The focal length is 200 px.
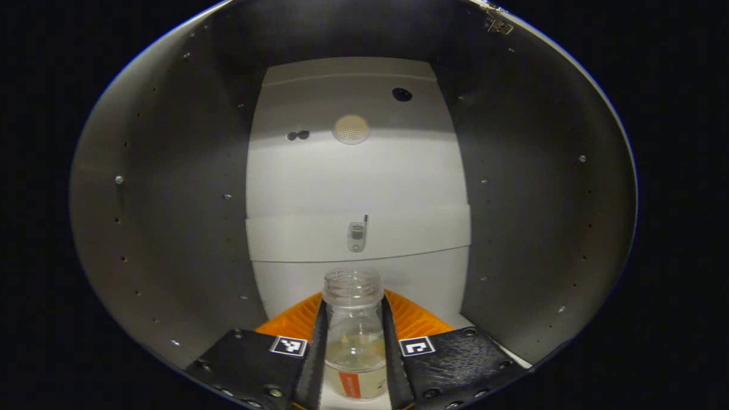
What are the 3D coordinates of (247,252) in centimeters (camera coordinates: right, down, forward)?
(-17.2, 7.9, 23.5)

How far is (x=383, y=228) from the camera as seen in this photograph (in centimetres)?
25.1

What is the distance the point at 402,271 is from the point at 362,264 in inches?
2.25

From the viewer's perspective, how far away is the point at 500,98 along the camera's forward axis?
141 millimetres

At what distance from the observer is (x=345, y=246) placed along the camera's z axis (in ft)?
0.813

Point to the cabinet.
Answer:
(176,228)

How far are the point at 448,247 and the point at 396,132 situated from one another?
0.205m

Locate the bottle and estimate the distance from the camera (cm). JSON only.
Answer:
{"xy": [354, 333], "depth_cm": 8.7}

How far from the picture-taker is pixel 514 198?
0.156 metres

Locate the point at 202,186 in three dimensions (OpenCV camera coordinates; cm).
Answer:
(-17.2, -2.4, 14.9)

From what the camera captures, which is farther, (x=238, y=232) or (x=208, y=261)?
(x=238, y=232)

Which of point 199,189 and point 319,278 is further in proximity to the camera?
point 319,278

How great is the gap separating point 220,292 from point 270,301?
0.105 metres

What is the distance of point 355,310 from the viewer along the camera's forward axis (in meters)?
0.101

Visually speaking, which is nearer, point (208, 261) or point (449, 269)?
point (208, 261)

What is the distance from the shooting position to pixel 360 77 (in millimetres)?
269

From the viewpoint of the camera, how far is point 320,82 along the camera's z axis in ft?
0.879

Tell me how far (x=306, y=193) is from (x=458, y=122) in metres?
0.258

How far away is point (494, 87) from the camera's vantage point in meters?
0.141
